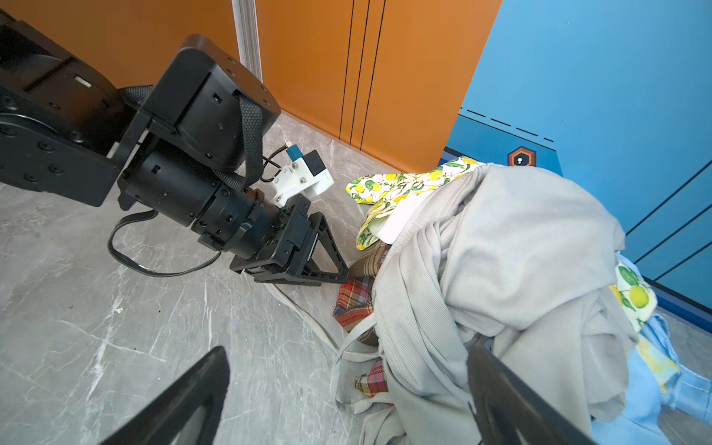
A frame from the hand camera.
Measuring sideways from the light blue garment at (634,428), which edge of the frame, left or right, could a ruler reach only in the longest distance?
[A] right [B] left
Answer: B
Which side should I shove the light blue garment at (634,428) from, right or left, so it slides out of the frame across the more distant side edge?
[A] right [B] left
Answer: A
